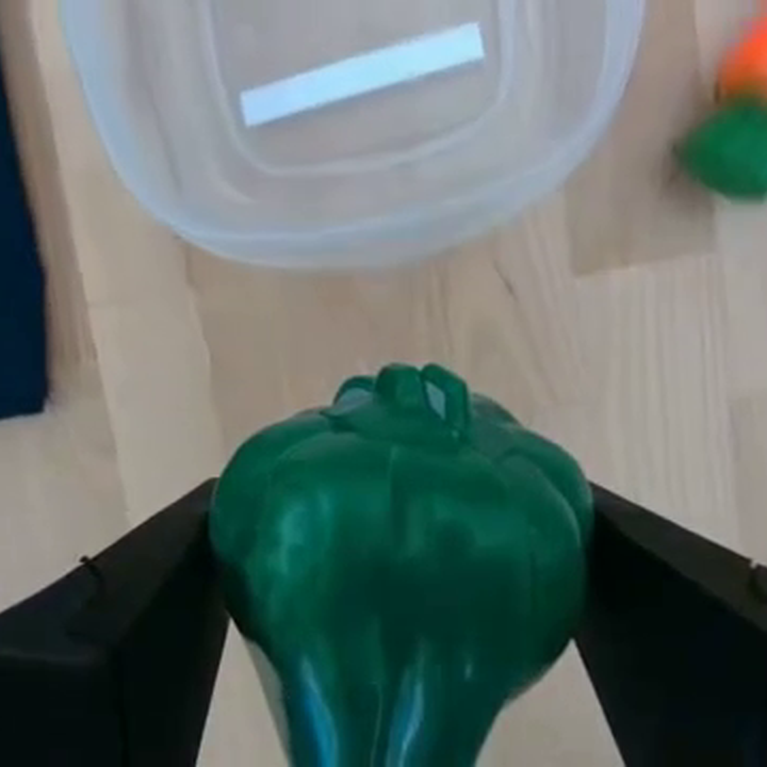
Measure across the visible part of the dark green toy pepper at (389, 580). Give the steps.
True size ≈ 4.6 cm
Edge pixels: (248, 638), (589, 499)
Size in the image = √((589 − 248)² + (638 − 499)²) = 368 px
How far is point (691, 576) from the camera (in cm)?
7.0
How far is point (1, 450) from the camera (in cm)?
29.5
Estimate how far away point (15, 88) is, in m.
0.27
